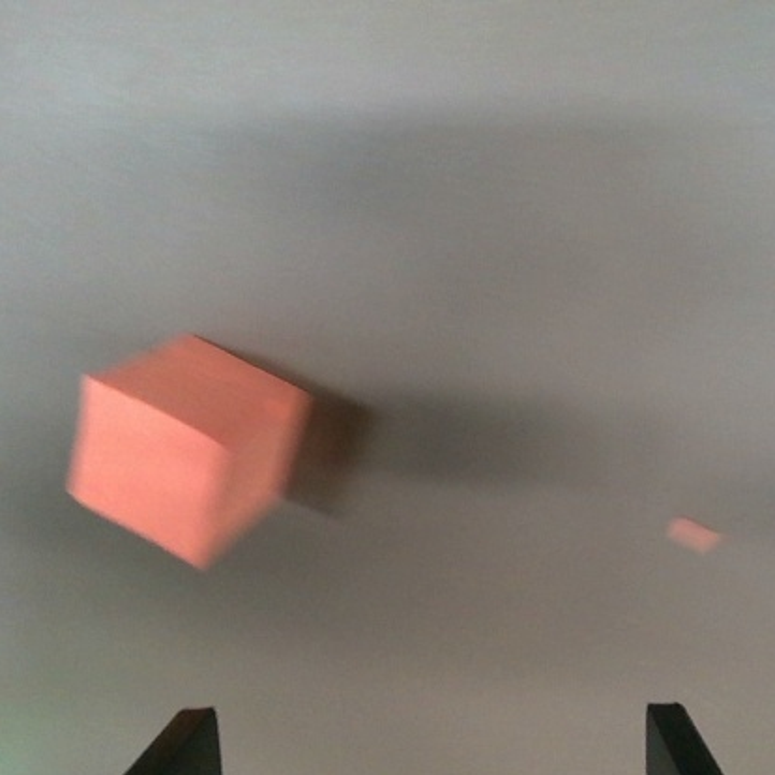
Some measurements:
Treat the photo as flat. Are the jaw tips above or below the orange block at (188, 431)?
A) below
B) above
A) below
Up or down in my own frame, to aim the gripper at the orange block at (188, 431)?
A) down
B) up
B) up
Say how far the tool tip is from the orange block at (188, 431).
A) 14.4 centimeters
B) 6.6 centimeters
A) 14.4 centimeters
